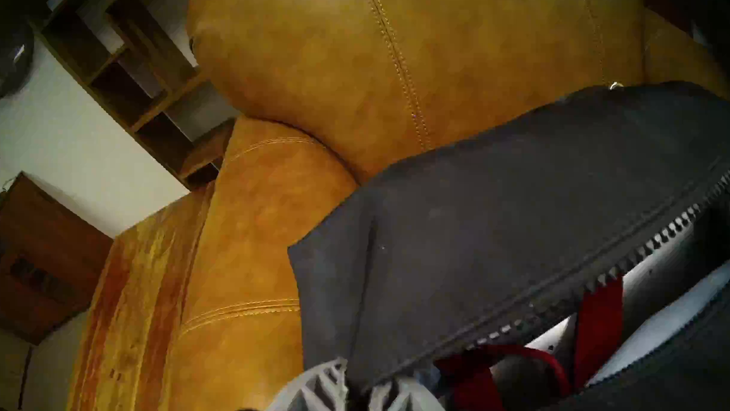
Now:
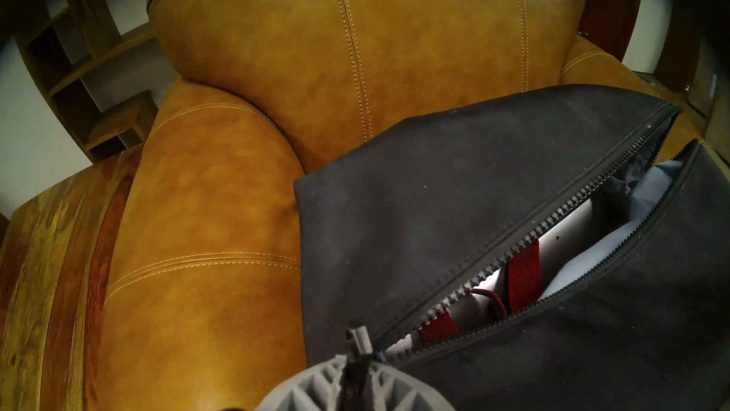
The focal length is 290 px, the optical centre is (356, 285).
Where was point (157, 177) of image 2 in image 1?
[220, 223]
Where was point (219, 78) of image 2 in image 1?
[273, 113]
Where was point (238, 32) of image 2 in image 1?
[279, 65]
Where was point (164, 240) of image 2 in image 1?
[221, 288]
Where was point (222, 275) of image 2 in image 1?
[268, 324]
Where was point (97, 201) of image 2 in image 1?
[190, 230]
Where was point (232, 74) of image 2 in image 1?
[283, 108]
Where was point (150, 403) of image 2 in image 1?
out of view
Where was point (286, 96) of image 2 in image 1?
[337, 123]
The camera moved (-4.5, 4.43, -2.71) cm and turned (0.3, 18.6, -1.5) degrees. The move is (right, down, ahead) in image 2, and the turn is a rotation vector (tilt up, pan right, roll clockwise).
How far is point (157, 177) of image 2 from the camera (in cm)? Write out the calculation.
In image 1: (220, 223)
Lens distortion: too large to triangulate
Depth by eye ≈ 32.4 cm
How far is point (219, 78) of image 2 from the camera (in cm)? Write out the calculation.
In image 1: (273, 113)
Lens distortion: too large to triangulate
Depth by eye ≈ 40.4 cm
